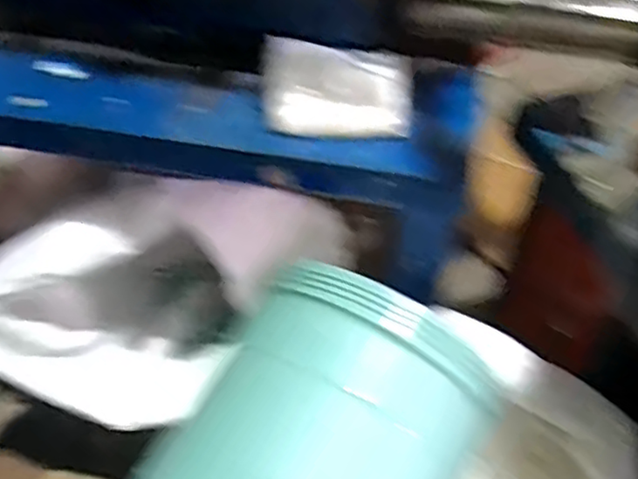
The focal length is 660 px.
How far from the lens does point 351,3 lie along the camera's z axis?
1.954 feet

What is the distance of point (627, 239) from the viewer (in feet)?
2.128

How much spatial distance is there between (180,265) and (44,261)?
365 millimetres

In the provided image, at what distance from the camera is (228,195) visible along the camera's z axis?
76.2 centimetres

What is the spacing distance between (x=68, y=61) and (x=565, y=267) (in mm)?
601

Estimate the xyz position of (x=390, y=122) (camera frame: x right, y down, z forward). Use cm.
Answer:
(6.6, -10.7, 59.8)

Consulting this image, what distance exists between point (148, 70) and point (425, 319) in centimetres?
42.2

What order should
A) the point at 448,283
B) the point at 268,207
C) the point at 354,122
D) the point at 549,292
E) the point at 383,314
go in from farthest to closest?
the point at 448,283
the point at 549,292
the point at 268,207
the point at 354,122
the point at 383,314

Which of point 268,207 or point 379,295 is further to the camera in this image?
point 268,207

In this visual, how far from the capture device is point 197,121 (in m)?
0.619

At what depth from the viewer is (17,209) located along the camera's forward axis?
3.772 feet

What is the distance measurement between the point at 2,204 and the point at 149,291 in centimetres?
29.7

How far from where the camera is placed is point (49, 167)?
116.3 centimetres

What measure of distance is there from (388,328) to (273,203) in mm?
419

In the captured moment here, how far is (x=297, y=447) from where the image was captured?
0.313 metres

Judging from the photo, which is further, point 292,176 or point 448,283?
point 448,283

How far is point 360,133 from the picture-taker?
60.0 cm

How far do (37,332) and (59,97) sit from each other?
31.0 cm

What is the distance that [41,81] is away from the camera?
0.656 m

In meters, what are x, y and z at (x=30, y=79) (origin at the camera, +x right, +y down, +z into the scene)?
(-0.280, -0.155, 0.657)

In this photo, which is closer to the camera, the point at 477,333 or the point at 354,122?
the point at 354,122

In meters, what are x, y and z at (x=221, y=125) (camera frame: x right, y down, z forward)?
(-0.090, -0.105, 0.610)

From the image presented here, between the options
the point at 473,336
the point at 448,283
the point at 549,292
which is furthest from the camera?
the point at 448,283
